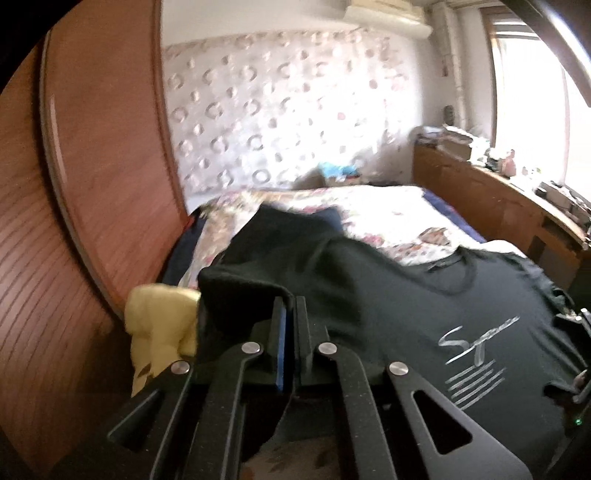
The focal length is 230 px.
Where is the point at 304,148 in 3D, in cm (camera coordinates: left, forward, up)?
(-11.4, 170.9, 81.1)

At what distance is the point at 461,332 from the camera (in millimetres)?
217

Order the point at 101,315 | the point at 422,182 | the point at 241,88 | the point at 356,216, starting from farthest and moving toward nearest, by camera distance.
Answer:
the point at 422,182 > the point at 241,88 > the point at 356,216 > the point at 101,315

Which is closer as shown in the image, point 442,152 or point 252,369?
point 252,369

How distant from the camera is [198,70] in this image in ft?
4.038

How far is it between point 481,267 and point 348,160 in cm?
167.5

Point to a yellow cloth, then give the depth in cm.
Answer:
(159, 325), 31.2 cm

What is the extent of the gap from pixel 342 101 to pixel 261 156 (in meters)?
0.796

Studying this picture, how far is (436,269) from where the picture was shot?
1.051 feet

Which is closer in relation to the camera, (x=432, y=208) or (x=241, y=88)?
(x=432, y=208)

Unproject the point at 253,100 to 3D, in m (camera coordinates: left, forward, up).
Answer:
(0.274, 1.447, 1.125)

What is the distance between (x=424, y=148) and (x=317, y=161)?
97.2 centimetres

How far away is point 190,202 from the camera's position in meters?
1.837

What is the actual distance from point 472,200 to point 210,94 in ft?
6.744

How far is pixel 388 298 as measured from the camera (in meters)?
0.231

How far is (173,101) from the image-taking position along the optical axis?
1338 millimetres

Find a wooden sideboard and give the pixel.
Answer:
(499, 199)

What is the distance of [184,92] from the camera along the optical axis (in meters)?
1.312

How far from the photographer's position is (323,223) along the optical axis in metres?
0.264
